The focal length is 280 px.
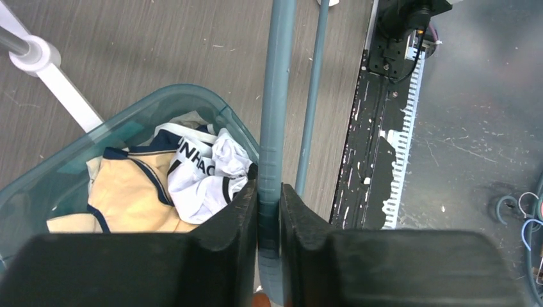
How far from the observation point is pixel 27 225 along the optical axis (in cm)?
39.1

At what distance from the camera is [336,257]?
0.038 metres

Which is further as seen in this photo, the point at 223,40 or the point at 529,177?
the point at 529,177

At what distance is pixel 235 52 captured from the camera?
0.493m

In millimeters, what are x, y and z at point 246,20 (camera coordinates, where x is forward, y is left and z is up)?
(499, 44, 244)

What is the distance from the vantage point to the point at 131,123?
15.64 inches

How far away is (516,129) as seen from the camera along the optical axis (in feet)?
1.879

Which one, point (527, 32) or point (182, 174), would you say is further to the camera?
point (527, 32)

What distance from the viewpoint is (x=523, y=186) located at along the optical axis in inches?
22.37

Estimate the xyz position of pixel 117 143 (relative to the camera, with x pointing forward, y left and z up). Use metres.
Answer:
(0.417, 0.233, 0.018)

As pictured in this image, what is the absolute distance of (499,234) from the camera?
0.554m

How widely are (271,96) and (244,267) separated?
0.066 metres

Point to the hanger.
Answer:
(277, 96)

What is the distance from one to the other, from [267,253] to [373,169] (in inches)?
17.37

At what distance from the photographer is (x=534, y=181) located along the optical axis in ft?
1.881

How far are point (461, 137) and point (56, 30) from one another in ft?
2.501

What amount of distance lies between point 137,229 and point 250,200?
310 mm

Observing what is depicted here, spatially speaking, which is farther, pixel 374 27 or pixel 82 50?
pixel 374 27
